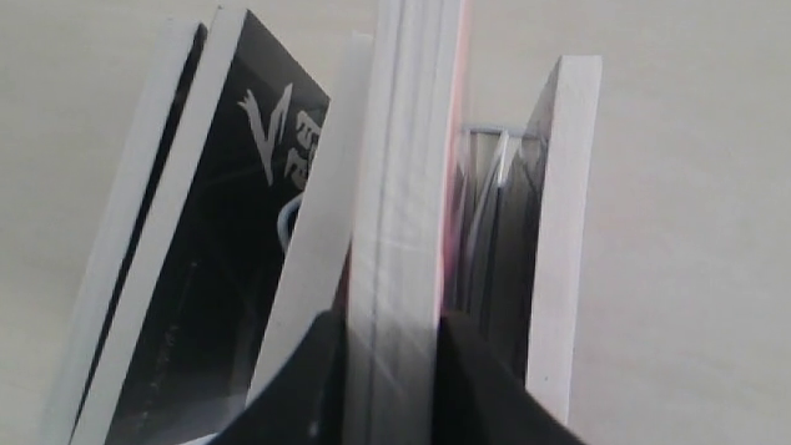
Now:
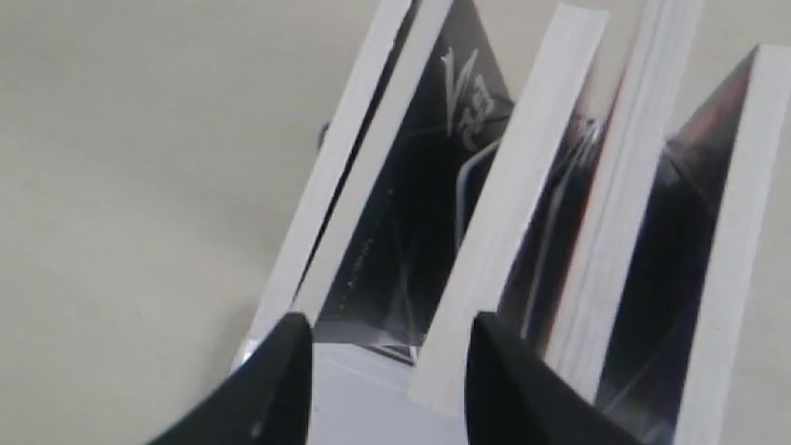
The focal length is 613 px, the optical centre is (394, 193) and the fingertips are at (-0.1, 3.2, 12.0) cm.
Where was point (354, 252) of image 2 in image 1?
[150, 351]
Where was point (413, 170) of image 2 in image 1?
[224, 232]
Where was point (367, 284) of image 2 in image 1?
[188, 369]
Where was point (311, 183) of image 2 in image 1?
[88, 272]
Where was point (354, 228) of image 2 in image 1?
[141, 327]
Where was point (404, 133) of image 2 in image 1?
[196, 191]
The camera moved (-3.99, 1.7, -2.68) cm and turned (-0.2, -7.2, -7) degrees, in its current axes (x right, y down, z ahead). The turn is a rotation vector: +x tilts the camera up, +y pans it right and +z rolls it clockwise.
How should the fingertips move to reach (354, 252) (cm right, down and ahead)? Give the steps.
Same point in image 1: (150, 351)
Lens distortion: small
With the camera's turn undone = (150, 351) rotated by (0.2, 7.2, 7) degrees = (219, 317)
Disparity in x = 219 - 354 = -135 px
Pixels from centre = 219 - 394 = -175 px
Depth = (focal length * move right - pixels from centre * move ahead) / disparity = (613 * (-3.99) - (-175) * (-2.68)) / (-135) = (-2445.87 - 469) / (-135) = -2914.87 / (-135) = 21.6 cm
Right of the camera = (x - centre x) * depth / focal length = (354 - 394) * 21.6 / 613 = -1.4 cm
Down from the camera = (y - centre y) * depth / focal length = (252 - 193) * 21.6 / 613 = 2.1 cm
Offset = (right, down, depth) - fingertips = (-1.4, 2.1, 21.6) - (-0.1, 3.2, 12.0) = (-1.3, -1.1, 9.6) cm
Would closing now pinch that exact spot? no
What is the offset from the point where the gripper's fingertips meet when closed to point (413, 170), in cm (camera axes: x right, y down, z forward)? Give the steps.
Same point in image 1: (224, 232)
Lens distortion: small
With the camera's turn undone = (224, 232) rotated by (0.2, 7.2, 7) degrees = (301, 213)
Disparity in x = 301 - 413 = -112 px
Pixels from centre = 301 - 394 = -93 px
Depth = (focal length * move right - pixels from centre * move ahead) / disparity = (613 * (-3.99) - (-93) * (-2.68)) / (-112) = (-2445.87 - 249.24) / (-112) = -2695.11 / (-112) = 24.1 cm
Right of the camera = (x - centre x) * depth / focal length = (413 - 394) * 24.1 / 613 = 0.7 cm
Down from the camera = (y - centre y) * depth / focal length = (170 - 193) * 24.1 / 613 = -0.9 cm
Offset = (right, down, depth) - fingertips = (0.7, -0.9, 24.1) - (-0.1, 3.2, 12.0) = (0.8, -4.1, 12.1) cm
Would closing now pinch that exact spot? no
